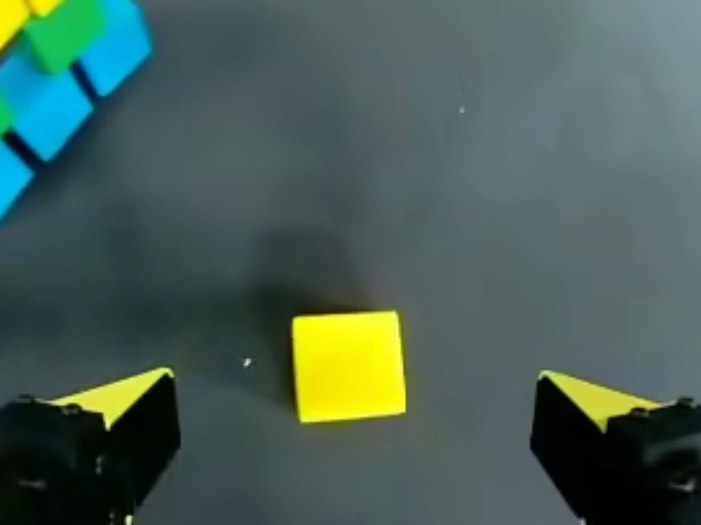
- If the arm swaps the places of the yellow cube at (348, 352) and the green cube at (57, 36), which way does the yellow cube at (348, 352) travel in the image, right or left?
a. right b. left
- b
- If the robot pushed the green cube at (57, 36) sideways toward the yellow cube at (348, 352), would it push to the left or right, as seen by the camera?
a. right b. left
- a
